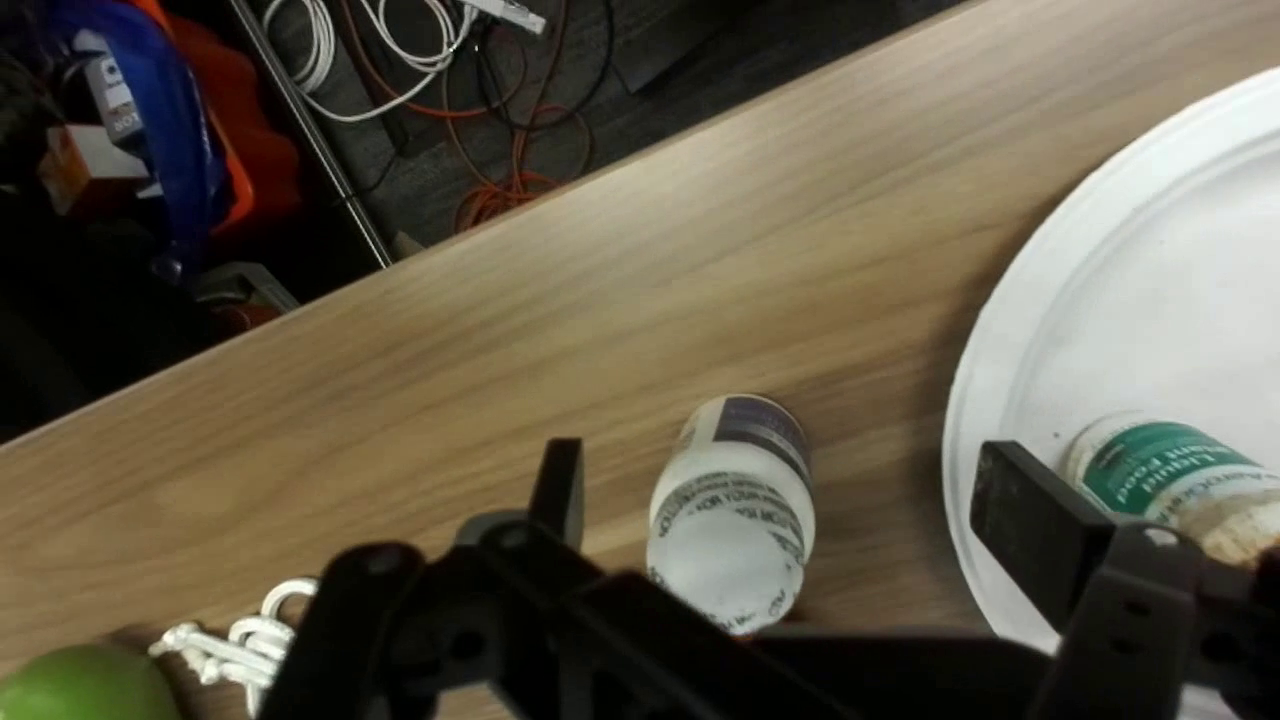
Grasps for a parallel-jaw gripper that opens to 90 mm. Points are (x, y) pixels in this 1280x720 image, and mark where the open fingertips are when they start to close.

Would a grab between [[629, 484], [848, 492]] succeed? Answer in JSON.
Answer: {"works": true}

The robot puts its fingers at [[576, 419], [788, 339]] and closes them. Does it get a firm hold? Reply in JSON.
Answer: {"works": false, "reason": "misses"}

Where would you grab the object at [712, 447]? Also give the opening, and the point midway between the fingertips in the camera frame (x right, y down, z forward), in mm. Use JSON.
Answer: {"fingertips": [[602, 430], [876, 574]], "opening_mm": 88, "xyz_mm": [27, 39, 211]}

